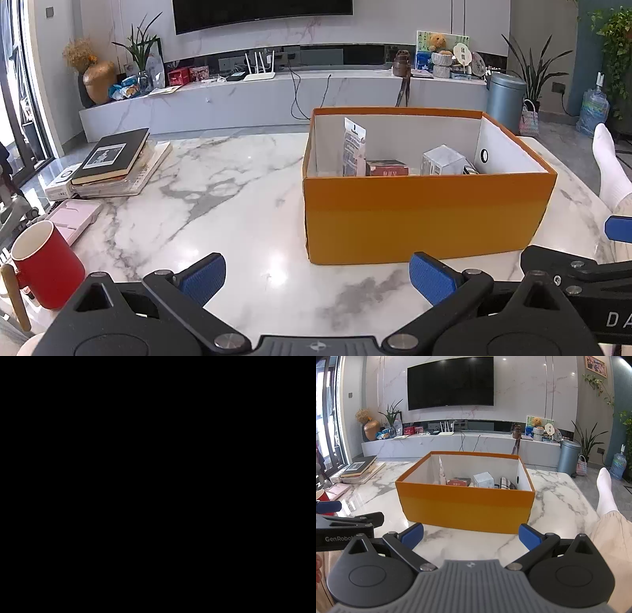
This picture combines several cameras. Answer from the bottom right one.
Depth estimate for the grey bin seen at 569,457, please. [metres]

1.40

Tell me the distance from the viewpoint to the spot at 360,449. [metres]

2.16

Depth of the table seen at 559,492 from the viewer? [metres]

0.47

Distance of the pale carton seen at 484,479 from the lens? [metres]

0.38

